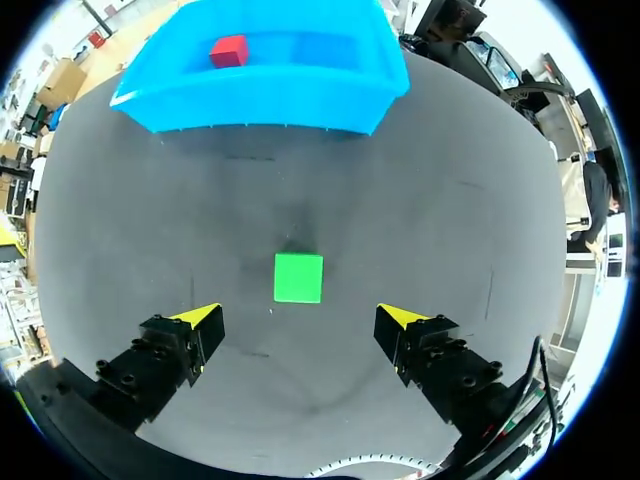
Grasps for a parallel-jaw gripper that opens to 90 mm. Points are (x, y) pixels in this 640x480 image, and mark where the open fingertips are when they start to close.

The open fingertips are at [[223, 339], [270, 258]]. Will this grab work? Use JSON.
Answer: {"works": false, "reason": "finger_hits_object"}

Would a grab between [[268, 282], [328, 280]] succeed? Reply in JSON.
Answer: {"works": true}

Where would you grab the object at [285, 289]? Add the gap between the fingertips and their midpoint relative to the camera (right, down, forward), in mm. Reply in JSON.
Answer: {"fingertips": [[263, 273], [333, 274]], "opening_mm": 50, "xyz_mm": [-7, 28, 146]}

